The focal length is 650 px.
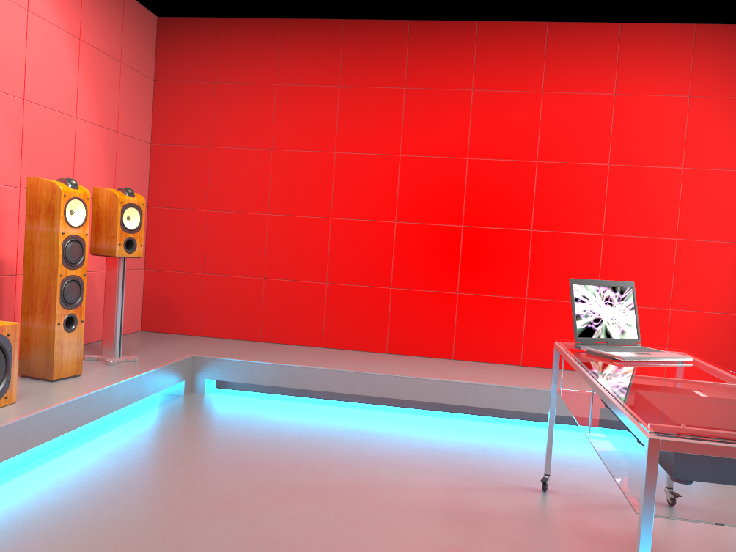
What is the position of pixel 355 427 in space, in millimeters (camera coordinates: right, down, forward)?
(-71, 878, 3780)

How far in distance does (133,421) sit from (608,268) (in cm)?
332

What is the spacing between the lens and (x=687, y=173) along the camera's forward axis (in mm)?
4569

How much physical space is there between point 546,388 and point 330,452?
4.87ft

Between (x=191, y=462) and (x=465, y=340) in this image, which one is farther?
(x=465, y=340)

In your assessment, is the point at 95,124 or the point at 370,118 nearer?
the point at 95,124

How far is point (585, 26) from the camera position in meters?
4.64

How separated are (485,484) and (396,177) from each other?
2574 millimetres

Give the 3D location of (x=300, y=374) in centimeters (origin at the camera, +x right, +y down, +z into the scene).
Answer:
(-44, 64, 422)

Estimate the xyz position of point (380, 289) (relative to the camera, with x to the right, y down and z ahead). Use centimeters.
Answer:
(9, 10, 493)

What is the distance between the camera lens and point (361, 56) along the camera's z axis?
489 cm

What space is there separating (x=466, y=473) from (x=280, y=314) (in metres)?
2.36

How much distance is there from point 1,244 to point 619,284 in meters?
3.21

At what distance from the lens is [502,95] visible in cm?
474

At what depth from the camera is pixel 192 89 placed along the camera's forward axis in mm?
5098

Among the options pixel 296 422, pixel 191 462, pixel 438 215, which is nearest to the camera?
pixel 191 462

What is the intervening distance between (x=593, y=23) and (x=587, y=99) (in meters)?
0.54

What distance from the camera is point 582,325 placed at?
2646 millimetres

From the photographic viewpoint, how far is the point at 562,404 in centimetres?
397

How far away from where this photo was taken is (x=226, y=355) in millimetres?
4419

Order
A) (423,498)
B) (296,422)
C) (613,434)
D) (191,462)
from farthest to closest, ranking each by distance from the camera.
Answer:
1. (296,422)
2. (191,462)
3. (423,498)
4. (613,434)

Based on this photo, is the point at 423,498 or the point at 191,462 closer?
the point at 423,498

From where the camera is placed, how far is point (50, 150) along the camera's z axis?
3947mm
